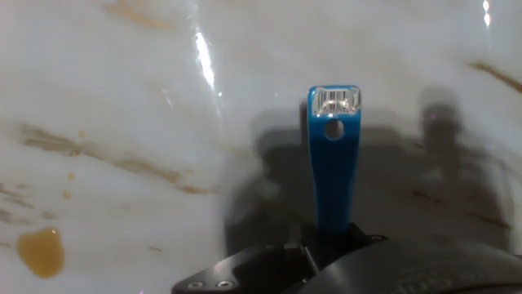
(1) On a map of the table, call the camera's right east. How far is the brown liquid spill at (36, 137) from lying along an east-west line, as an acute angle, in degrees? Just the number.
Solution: 18
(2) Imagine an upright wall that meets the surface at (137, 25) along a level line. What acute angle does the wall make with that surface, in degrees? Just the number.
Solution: 90
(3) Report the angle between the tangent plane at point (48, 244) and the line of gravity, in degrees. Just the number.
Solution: 89
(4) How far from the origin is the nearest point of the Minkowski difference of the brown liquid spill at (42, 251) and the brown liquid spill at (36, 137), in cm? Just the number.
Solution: 5
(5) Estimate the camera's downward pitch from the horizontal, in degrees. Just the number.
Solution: 82
